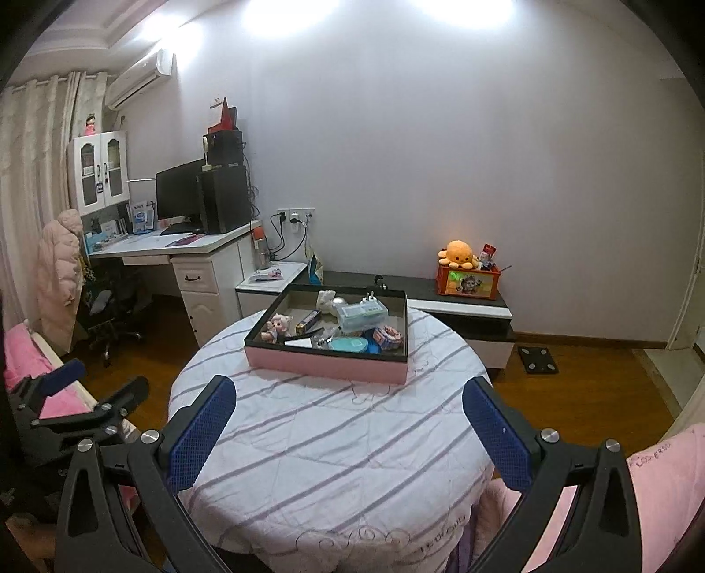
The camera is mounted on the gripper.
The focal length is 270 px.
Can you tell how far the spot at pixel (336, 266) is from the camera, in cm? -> 165.0cm
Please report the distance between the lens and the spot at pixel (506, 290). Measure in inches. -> 58.3in
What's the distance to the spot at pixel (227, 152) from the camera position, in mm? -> 1214mm
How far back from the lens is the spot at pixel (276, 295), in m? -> 1.382m
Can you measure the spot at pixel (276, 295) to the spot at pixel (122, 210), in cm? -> 193.3cm
